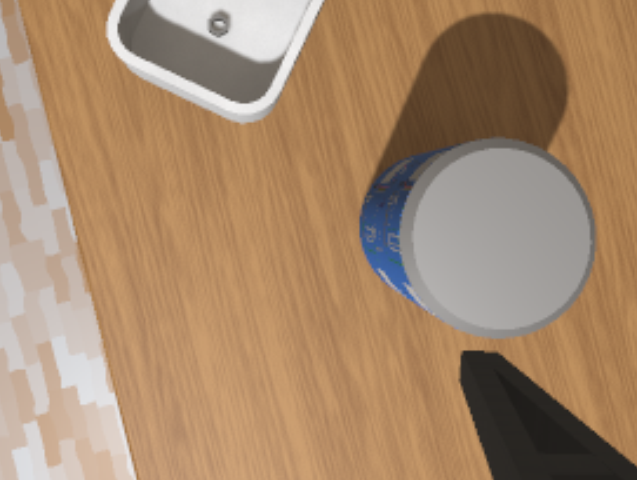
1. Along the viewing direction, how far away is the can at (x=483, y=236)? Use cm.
27.7
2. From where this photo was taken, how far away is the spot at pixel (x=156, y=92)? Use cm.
37.0
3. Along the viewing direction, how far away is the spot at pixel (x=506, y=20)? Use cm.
38.4
